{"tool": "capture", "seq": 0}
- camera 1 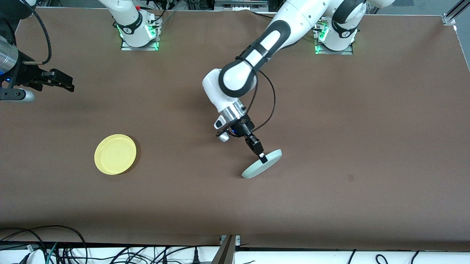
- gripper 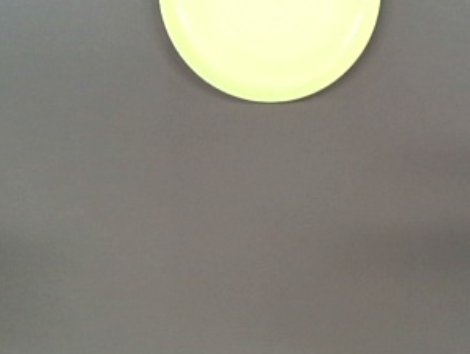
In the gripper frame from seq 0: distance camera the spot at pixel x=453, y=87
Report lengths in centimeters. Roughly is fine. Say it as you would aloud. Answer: fifty-two centimetres
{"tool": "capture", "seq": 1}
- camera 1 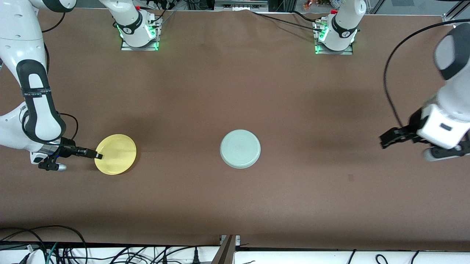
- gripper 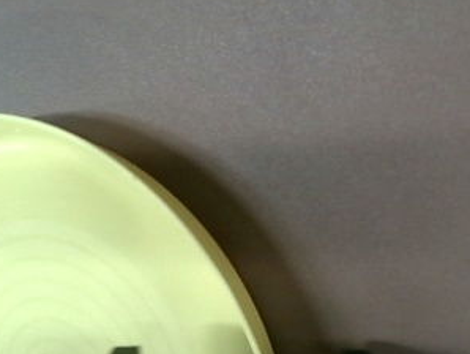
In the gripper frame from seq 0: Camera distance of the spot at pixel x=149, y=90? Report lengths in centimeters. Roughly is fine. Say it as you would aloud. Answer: fifty-four centimetres
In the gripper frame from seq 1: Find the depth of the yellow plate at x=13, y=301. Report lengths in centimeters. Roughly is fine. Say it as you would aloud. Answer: twenty centimetres
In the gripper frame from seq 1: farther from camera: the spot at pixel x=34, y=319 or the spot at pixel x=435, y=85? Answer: the spot at pixel x=34, y=319
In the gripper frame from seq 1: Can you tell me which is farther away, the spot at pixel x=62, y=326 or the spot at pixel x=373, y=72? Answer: the spot at pixel x=62, y=326
